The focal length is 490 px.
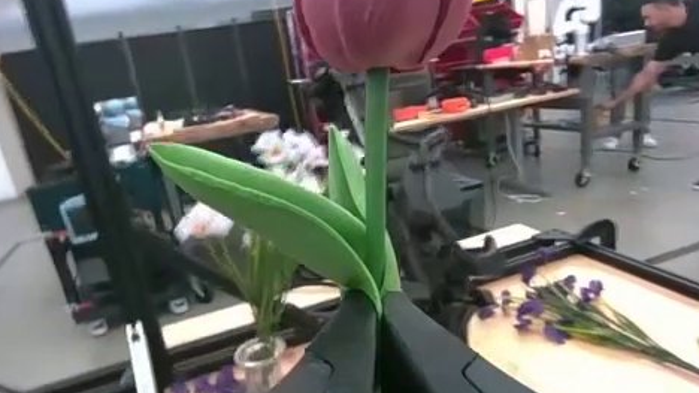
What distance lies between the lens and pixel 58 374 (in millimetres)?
2125

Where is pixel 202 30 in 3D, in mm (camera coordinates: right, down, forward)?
(-1327, -1485, 4376)

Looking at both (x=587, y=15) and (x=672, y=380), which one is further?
(x=587, y=15)

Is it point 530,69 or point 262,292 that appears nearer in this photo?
point 262,292

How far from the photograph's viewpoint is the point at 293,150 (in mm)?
387

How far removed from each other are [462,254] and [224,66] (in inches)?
168.06

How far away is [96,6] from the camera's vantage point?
13.972 ft

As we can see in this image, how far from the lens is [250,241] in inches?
15.34

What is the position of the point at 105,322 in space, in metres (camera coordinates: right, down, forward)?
(-1.272, 0.653, 2.426)

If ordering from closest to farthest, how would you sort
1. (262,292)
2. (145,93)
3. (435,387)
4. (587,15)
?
1. (435,387)
2. (262,292)
3. (587,15)
4. (145,93)

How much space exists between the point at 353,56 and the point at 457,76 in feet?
13.966

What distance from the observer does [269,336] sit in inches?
17.60

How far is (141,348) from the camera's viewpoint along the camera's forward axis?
0.591m

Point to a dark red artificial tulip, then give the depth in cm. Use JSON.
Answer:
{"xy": [383, 6], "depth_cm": 9.2}

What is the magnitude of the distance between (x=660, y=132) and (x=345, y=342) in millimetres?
5573

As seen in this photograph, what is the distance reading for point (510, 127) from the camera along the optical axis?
3.835 m

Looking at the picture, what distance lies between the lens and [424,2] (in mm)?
93

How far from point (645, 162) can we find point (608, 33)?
3.738 ft
